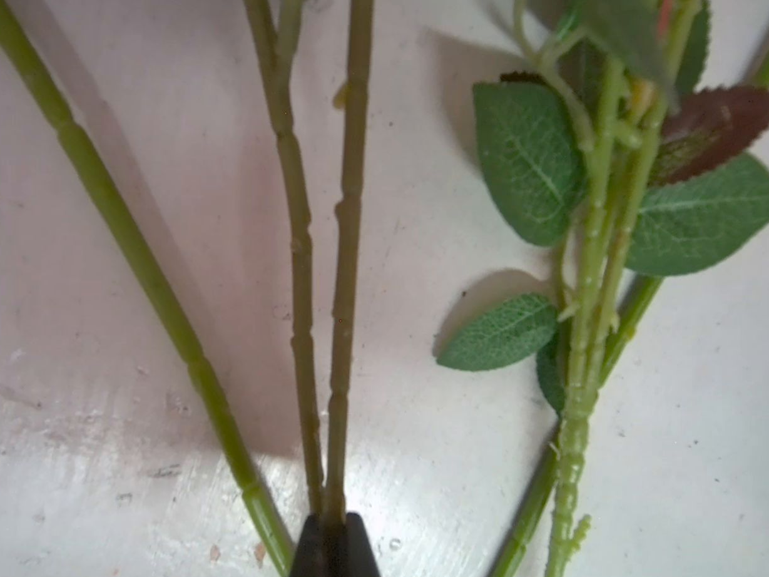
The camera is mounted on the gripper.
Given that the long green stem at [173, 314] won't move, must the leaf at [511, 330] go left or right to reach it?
left
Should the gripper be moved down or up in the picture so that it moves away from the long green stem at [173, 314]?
down
